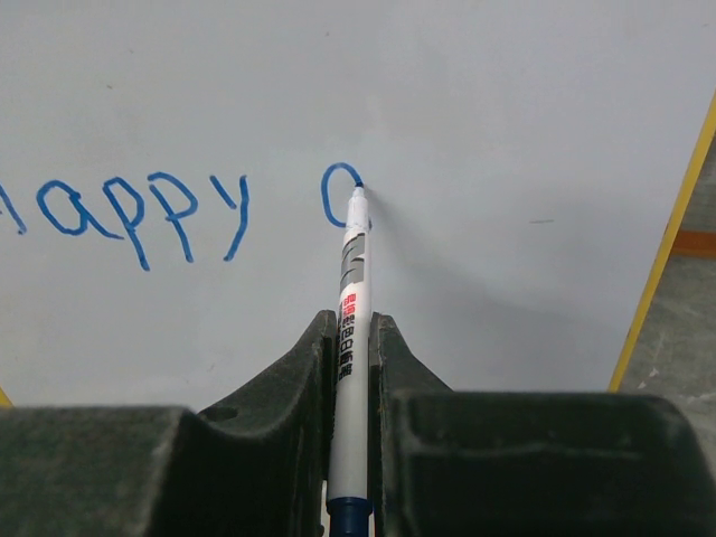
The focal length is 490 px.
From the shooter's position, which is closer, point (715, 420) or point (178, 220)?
point (178, 220)

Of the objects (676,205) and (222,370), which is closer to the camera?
(676,205)

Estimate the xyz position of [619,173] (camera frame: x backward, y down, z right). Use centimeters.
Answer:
(-20.9, -4.2, 11.6)

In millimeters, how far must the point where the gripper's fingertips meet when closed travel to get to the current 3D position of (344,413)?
42

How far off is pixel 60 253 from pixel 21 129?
2.17 inches

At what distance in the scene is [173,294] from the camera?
23.2 centimetres

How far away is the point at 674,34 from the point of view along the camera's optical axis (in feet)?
0.58

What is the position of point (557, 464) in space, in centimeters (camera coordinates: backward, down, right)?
(-3.2, 1.3, 1.3)

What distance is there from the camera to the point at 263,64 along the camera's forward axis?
17.6 centimetres

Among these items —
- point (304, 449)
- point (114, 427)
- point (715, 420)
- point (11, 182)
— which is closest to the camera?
point (114, 427)

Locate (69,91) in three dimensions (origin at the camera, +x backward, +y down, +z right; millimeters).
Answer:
(-178, -64, -104)

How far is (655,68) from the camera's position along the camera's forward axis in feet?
0.60

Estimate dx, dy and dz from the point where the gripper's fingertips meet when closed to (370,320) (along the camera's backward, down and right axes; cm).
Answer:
(0.6, -0.3, 0.3)

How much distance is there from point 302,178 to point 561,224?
0.12 metres

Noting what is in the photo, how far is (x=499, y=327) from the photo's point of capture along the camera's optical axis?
0.845ft

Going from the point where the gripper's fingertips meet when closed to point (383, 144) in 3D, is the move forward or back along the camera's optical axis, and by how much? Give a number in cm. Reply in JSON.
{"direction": "forward", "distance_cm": 4.7}

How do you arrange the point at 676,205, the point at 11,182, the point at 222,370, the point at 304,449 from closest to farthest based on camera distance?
the point at 304,449 → the point at 11,182 → the point at 676,205 → the point at 222,370

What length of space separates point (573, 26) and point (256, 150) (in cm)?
12.8

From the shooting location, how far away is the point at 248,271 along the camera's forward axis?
0.23 meters

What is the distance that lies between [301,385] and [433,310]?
6.40 inches

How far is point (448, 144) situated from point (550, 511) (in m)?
0.18

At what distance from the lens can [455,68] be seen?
18.0cm

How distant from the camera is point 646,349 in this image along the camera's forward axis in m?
0.36

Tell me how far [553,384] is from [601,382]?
32mm

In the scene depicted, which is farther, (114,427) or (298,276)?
(298,276)

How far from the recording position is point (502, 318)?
254mm

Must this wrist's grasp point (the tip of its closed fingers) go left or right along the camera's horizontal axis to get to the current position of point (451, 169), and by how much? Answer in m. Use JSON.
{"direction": "right", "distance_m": 0.039}
